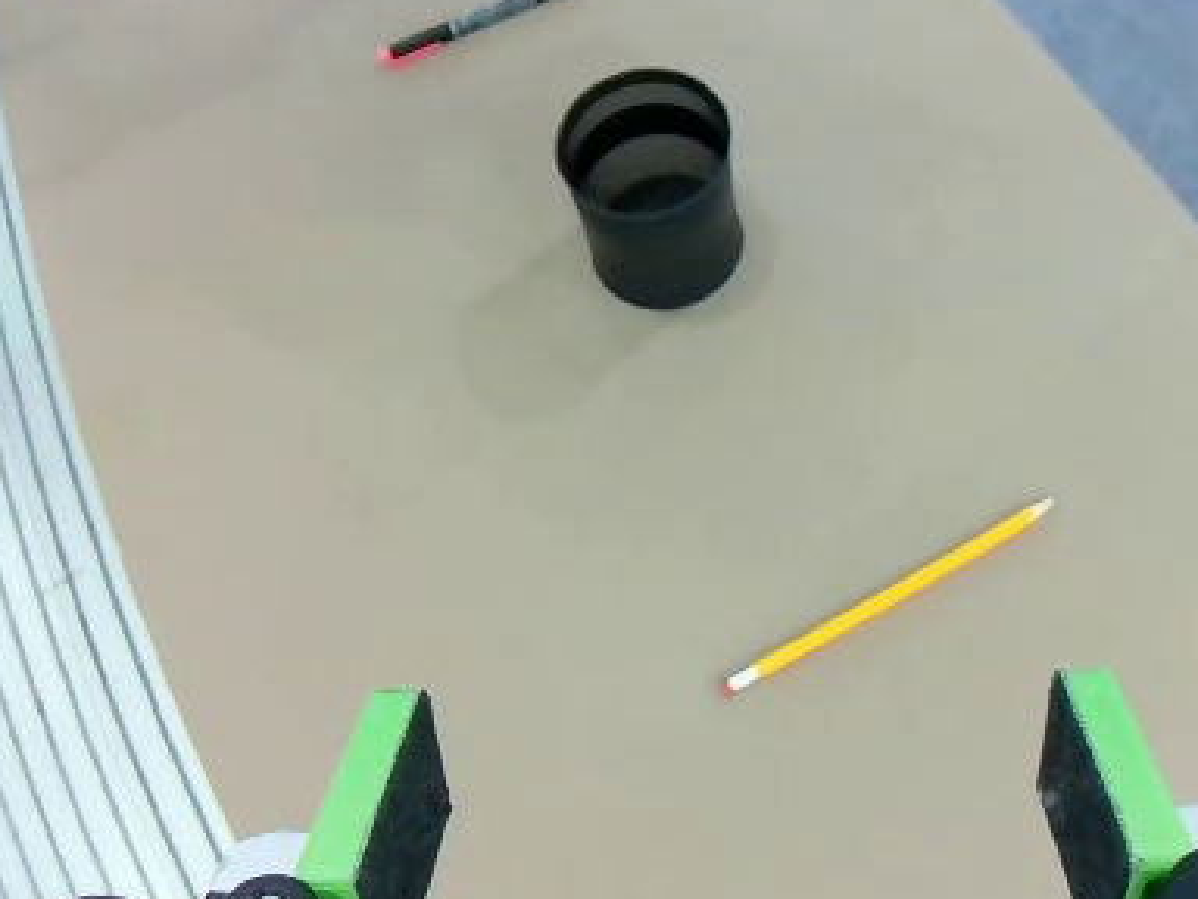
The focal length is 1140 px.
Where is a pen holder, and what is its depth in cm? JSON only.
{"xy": [644, 142], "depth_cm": 56.1}
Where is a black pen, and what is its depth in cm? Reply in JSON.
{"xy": [422, 45], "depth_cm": 66.1}
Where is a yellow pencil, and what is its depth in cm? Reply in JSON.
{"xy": [1024, 516], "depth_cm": 52.9}
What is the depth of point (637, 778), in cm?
50.4
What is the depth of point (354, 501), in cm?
56.4
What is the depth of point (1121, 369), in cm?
56.0
